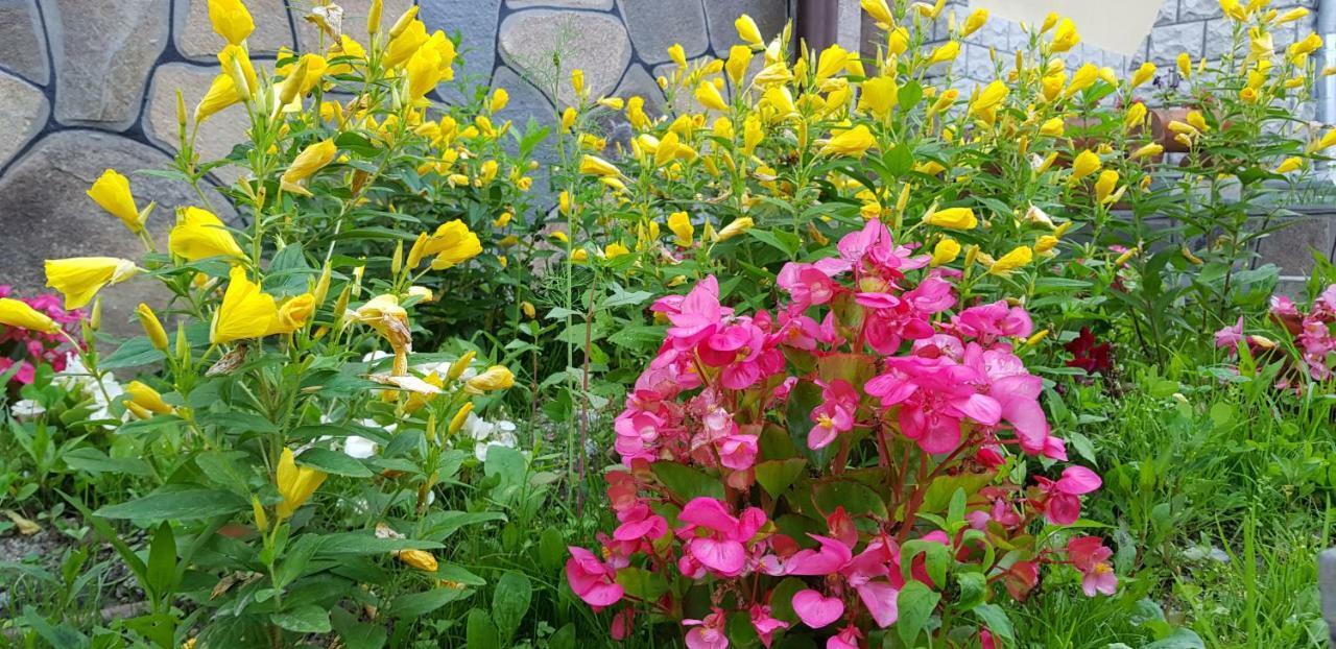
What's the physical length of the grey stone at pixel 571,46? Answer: 20.2 centimeters
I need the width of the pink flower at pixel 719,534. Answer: 4.1 centimeters
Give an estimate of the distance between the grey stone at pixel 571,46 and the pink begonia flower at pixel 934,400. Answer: 143.3 centimeters
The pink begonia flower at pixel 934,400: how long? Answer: 7.1 centimeters
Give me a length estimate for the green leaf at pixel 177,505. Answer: 7.7 centimeters
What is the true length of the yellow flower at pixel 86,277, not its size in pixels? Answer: 4.7 centimeters
